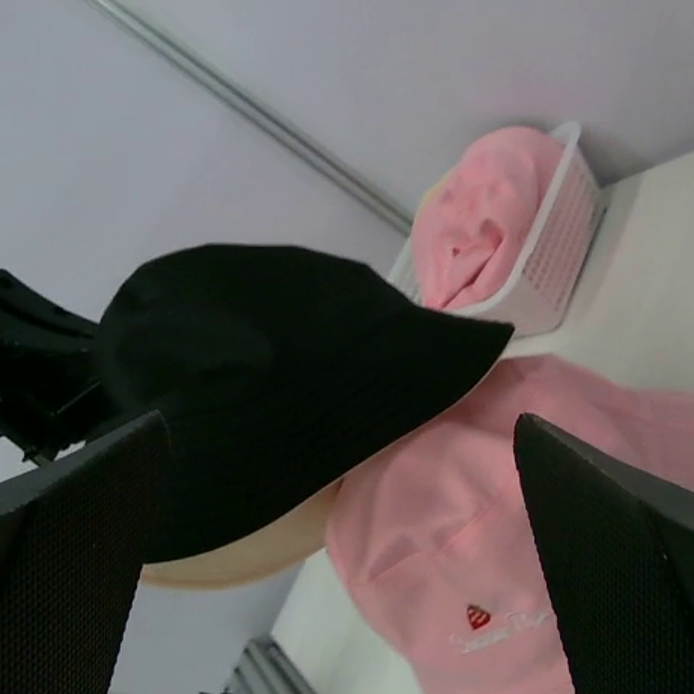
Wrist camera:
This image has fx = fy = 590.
Q: As the camera sees it, on which side, right or left, is the black brim free to be touched without a sideways swipe also catching the pink hat at (x=429, y=536)? Format: JSON
A: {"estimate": "left"}
Q: Someone told to hand over the left one of the black hat at (x=286, y=363) and the pink hat at (x=429, y=536), as seen in this photo, gives the black hat at (x=286, y=363). Was that wrong? Format: JSON
A: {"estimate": "no"}
Q: If a tool sits on the right side of the black brim in the camera's view and pushes it sideways, will the black brim move away from the gripper? Format: JSON
A: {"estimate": "yes"}
